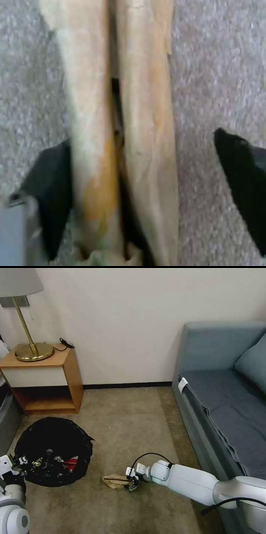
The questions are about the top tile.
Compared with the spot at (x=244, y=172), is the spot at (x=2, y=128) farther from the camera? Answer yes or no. Yes.
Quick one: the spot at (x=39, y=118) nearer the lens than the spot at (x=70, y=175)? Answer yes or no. No.
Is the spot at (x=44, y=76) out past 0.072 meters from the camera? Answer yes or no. Yes.
